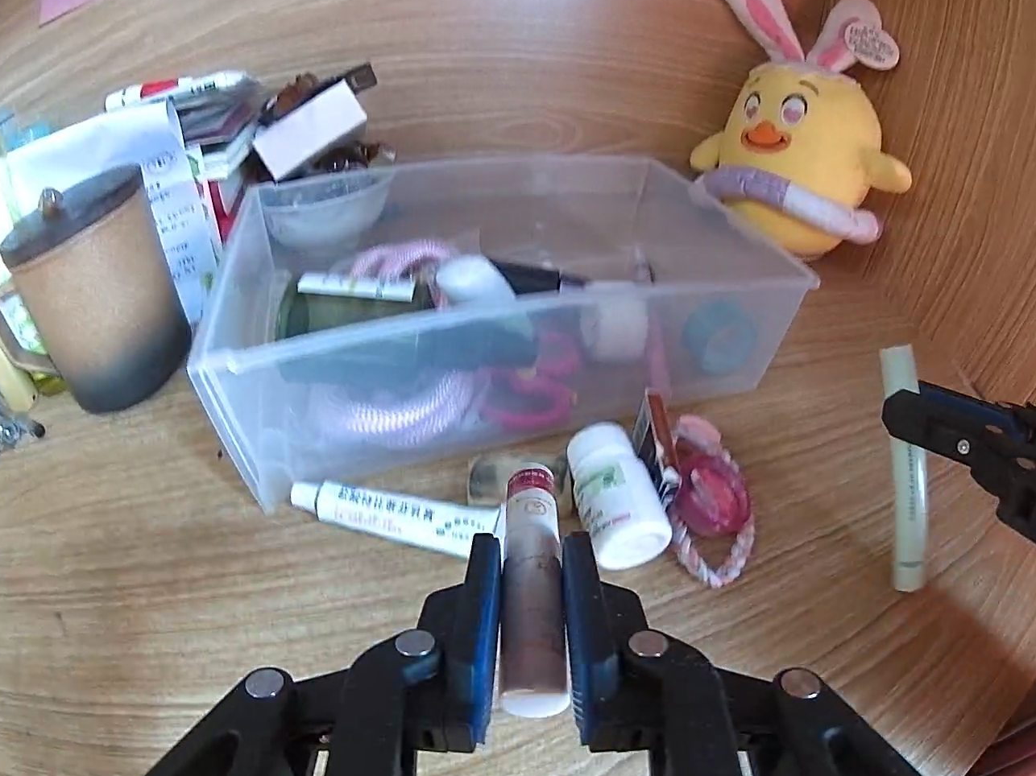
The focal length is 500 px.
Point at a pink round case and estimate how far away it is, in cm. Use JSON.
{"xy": [708, 497], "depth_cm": 18.2}
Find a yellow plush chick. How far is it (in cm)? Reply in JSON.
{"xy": [801, 163], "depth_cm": 29.7}
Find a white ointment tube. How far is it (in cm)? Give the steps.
Location: (394, 517)
Edge pixels: (393, 542), (400, 493)
Span in pixels = sqrt((400 - 393)^2 + (542 - 493)^2) = 49 px
Actual span: about 1.8 cm
Distance = focal length * actual span / span in pixels = 500 * 1.8 / 49 = 18.4 cm
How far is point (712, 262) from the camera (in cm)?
26.6
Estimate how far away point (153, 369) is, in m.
0.20
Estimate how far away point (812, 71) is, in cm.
27.7
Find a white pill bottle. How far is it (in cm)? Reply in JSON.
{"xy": [615, 505], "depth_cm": 16.3}
